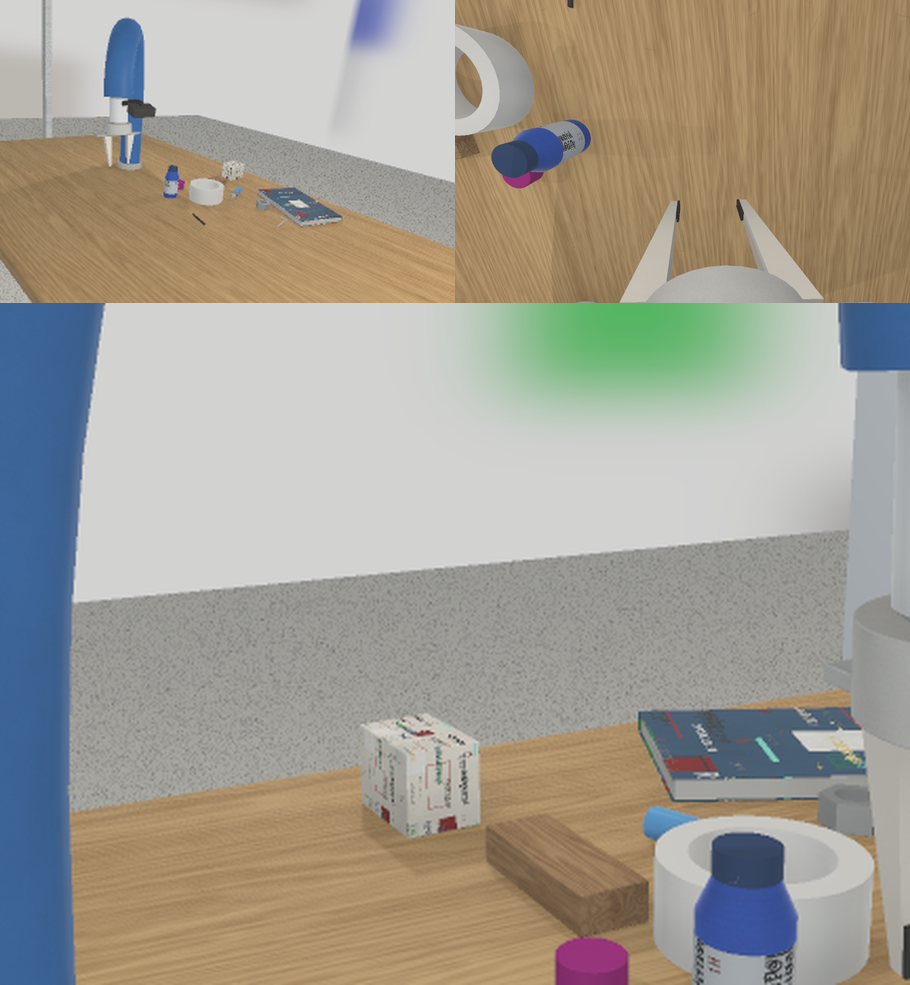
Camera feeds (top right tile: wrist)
The end effector points straight at the roll of tape after shifting 20.3 centimeters left and 9.6 centimeters up.
The end effector points straight at the bottle after shifting 14.9 centimeters left and 3.2 centimeters up.
Depth-wise, along the approach, the roll of tape lies in front of the fingers by 7.7 centimeters.
